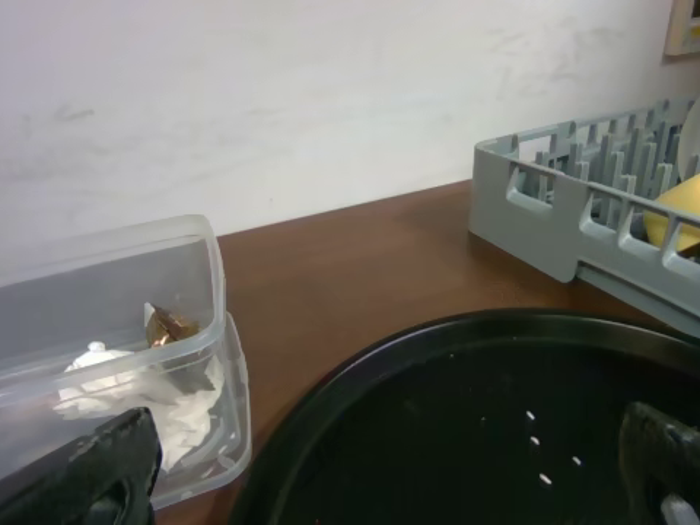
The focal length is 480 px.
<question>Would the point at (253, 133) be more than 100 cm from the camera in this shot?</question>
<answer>No.</answer>
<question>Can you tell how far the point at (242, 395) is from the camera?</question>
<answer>35.4 cm.</answer>
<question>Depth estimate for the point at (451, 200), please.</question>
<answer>65.2 cm.</answer>
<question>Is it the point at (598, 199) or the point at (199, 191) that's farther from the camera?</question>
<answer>The point at (199, 191).</answer>
